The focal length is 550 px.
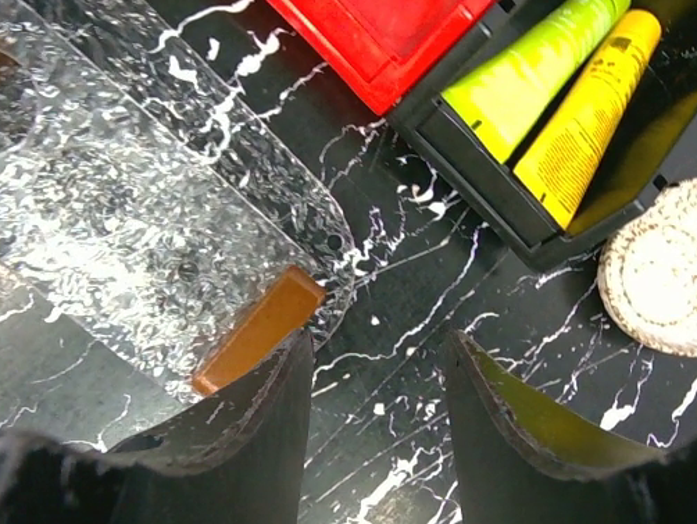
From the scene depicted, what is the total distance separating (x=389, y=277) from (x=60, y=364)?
17.0 centimetres

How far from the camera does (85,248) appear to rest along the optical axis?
0.268m

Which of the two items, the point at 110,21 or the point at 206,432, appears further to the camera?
the point at 110,21

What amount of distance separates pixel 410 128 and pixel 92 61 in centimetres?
15.9

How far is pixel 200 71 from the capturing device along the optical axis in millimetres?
287

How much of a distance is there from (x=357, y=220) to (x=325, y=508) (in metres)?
0.156

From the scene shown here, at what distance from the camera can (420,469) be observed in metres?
0.302

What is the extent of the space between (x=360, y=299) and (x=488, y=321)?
0.078 meters

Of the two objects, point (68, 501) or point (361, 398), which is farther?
point (361, 398)

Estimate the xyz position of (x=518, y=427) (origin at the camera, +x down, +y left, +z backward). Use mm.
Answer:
(25, -26, -80)

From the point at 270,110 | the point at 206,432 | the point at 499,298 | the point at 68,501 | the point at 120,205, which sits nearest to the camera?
the point at 68,501

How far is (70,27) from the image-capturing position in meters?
0.275

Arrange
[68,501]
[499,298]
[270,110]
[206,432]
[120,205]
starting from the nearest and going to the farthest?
[68,501] < [206,432] < [120,205] < [270,110] < [499,298]

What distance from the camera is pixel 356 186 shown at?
302 millimetres

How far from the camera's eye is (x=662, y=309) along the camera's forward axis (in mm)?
335

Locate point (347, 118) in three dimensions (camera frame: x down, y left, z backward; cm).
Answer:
(-7.9, 0.0, -30.3)

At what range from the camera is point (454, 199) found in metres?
0.314

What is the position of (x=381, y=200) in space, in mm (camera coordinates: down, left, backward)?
(-34, -19, -305)

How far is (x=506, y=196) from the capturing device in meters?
0.278

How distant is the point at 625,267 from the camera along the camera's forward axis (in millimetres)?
331

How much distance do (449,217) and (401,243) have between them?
0.108ft

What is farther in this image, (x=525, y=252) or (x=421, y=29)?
(x=421, y=29)

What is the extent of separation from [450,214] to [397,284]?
0.169 ft
